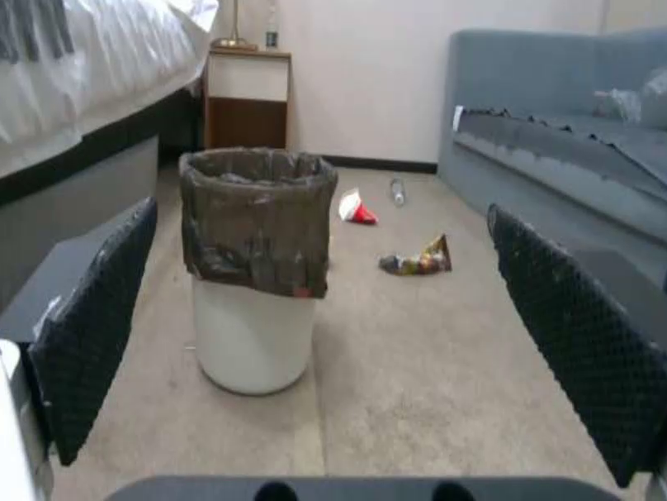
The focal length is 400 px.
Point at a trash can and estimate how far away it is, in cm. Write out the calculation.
Position in the image: (257, 204)
Opposite edges: (189, 271), (326, 271)
Apparent size = 326 − 189 = 137 px
Real size ≈ 19.9 cm
Distance from the camera = focal length × real size ÷ apparent size = 400 × 19.9 ÷ 137 = 58.1 cm
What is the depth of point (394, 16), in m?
1.93
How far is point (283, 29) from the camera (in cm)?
196.1
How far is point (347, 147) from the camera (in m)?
2.08
